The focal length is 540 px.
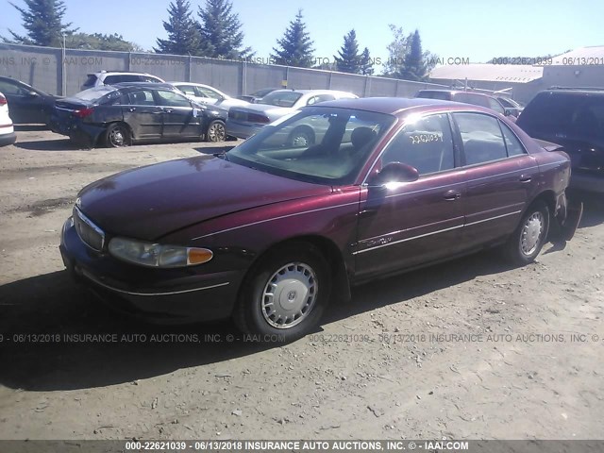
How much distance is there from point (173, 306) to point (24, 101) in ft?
41.7

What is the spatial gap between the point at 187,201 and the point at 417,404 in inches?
76.0

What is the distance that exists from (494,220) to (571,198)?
4347mm

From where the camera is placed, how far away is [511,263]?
223 inches

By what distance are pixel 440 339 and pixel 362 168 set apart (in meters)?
1.41

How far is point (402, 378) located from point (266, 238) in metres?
1.27

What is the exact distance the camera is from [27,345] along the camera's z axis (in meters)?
3.55

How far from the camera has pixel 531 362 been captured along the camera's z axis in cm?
381

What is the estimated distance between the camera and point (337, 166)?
4.21 m

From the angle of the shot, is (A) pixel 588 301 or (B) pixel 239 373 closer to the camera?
(B) pixel 239 373

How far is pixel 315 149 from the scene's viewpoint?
4.54 m

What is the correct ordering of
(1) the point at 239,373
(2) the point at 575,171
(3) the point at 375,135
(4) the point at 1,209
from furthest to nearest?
1. (2) the point at 575,171
2. (4) the point at 1,209
3. (3) the point at 375,135
4. (1) the point at 239,373

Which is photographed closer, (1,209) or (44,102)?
(1,209)

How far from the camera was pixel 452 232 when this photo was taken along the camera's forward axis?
467 centimetres

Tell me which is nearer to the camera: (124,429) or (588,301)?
(124,429)

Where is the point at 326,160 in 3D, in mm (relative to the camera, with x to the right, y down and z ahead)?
(194, -528, 4344)

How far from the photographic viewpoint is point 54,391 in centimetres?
312

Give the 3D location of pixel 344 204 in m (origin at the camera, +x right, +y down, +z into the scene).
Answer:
(0.31, -0.16, 3.84)

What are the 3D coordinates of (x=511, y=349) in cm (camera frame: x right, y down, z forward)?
(155, 91, 398)

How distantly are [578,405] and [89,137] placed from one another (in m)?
10.4

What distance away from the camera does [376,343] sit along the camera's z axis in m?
3.93

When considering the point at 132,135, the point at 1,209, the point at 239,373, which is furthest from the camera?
the point at 132,135

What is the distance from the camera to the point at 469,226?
4.82m
